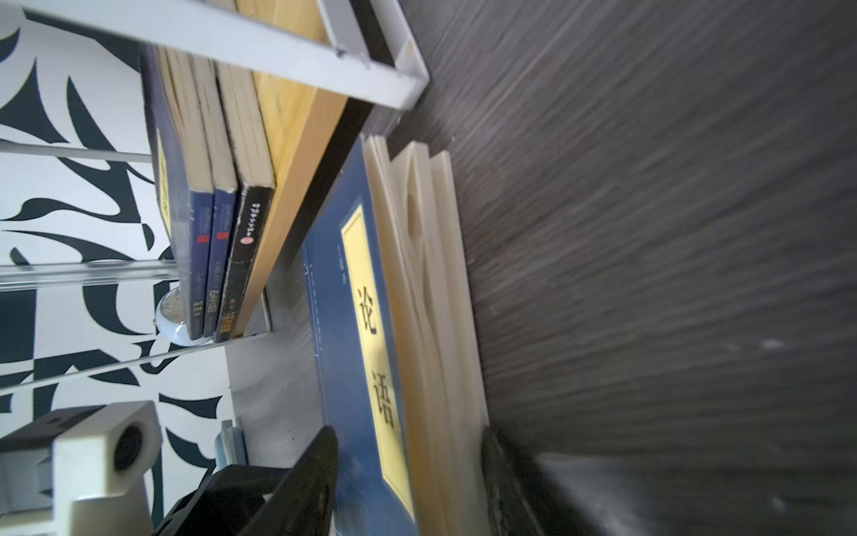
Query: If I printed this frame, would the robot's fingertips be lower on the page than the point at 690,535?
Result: no
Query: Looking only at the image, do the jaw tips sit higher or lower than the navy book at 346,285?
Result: lower
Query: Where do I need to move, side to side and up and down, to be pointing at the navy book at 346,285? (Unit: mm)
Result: left by 24 / up by 27
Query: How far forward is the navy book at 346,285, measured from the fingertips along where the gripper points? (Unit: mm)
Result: 46
